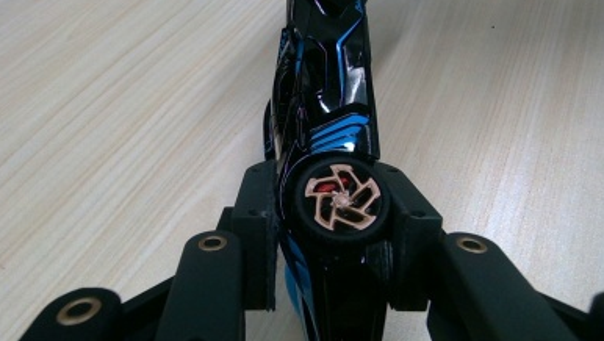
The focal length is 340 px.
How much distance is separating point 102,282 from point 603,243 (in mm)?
197

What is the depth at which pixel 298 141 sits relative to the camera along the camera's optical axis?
91 mm

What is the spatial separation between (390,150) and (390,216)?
0.088 m

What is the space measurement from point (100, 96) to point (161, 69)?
0.038 m

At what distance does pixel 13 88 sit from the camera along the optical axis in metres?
0.203

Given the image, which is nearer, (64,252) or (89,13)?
(64,252)

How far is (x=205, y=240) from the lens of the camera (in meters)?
0.072

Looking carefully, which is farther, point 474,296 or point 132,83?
point 132,83

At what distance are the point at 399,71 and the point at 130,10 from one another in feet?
0.638

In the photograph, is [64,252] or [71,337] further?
[64,252]

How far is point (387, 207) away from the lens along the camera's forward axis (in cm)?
7.8

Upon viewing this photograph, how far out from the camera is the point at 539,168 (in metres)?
0.151

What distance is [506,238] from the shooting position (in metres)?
0.136

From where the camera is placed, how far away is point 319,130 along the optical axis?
0.297 ft

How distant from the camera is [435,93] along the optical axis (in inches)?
6.99

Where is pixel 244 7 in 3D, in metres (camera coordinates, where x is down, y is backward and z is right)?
(-0.112, -0.230, -0.039)

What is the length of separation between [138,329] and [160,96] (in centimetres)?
15.5

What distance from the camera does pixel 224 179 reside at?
15.9cm

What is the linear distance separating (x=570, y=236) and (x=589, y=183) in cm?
2.8

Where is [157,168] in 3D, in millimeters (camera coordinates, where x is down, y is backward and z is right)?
(-1, -165, -71)

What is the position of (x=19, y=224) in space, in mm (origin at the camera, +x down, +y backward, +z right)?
(25, -153, -132)

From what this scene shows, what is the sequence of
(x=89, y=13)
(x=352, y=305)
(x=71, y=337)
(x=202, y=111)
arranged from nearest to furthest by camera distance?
(x=71, y=337)
(x=352, y=305)
(x=202, y=111)
(x=89, y=13)

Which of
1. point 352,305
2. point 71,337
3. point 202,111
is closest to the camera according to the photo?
point 71,337
